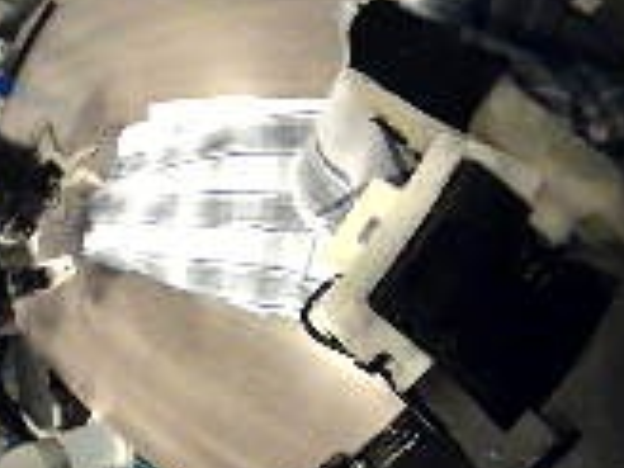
(1) Pixel <5, 336> — depth?
(1) 866 millimeters
(2) 1587 millimeters
Solution: (1) 866 millimeters
(2) How far is pixel <321, 55> from pixel <5, 336>?
(1) 1066 millimeters
(2) 1811 millimeters
Solution: (2) 1811 millimeters
(3) What depth does the camera see pixel <123, 390> at?
(1) 57 millimeters
(2) 591 millimeters
(3) 124 millimeters
(4) 271 millimeters
Solution: (4) 271 millimeters
(4) Calculate the distance from pixel <283, 184> to pixel <123, 390>.
(1) 315 millimeters
(2) 200 millimeters
(3) 495 millimeters
Solution: (1) 315 millimeters
(5) Estimate how far from the lens pixel <104, 142> is.
(1) 812 millimeters
(2) 345 millimeters
(3) 1247 millimeters
(4) 529 millimeters
Solution: (2) 345 millimeters
(6) Depth of pixel <283, 184> from the viewer?
(1) 161 millimeters
(2) 243 millimeters
Solution: (2) 243 millimeters
(7) distance from camera to pixel <321, 55>?
(1) 267 millimeters
(2) 128 millimeters
Solution: (1) 267 millimeters
